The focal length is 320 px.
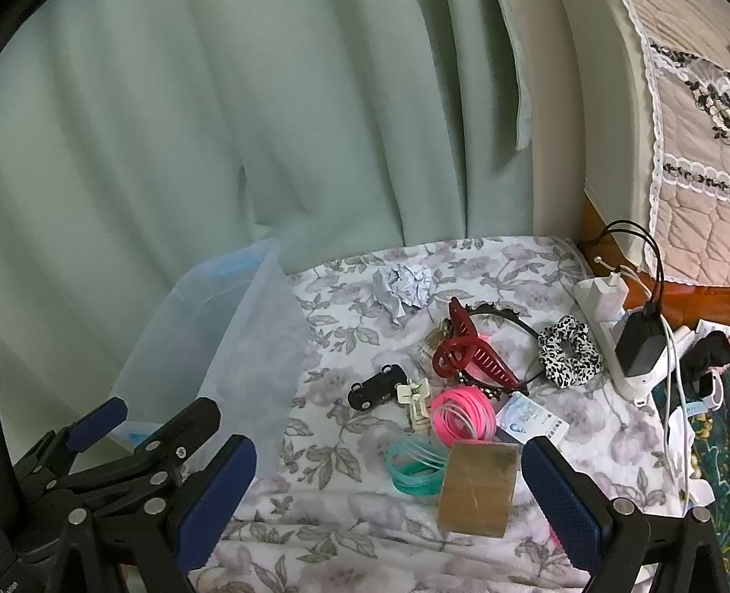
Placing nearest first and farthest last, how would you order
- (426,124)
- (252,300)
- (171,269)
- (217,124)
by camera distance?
(252,300) → (426,124) → (217,124) → (171,269)

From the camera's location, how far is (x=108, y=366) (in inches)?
14.82

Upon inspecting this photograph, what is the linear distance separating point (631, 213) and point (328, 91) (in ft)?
1.464

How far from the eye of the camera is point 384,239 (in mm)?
595

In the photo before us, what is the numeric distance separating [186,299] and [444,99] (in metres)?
0.496

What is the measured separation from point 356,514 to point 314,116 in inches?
20.75

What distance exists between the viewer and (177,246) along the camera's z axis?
538 millimetres

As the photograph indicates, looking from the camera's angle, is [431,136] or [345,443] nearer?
[345,443]

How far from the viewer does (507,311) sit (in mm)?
381

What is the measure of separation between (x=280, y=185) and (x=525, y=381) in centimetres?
48.7

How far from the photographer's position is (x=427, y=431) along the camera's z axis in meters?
0.323

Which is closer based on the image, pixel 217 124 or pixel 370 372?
pixel 370 372

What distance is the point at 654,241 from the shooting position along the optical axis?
23.9 centimetres

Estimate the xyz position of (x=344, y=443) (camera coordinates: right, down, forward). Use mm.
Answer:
(-25, 168, 344)

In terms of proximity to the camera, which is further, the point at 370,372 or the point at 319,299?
the point at 319,299

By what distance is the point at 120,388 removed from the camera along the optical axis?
1.044ft

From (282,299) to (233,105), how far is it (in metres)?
0.324

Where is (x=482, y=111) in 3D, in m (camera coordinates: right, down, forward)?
(0.158, -0.267, 0.379)

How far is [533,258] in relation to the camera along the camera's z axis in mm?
485

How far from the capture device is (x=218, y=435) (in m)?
0.258

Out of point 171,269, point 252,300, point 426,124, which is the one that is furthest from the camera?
point 171,269

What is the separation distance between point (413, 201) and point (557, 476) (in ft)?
1.608

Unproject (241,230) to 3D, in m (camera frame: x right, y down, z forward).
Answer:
(-0.245, -0.137, 0.604)
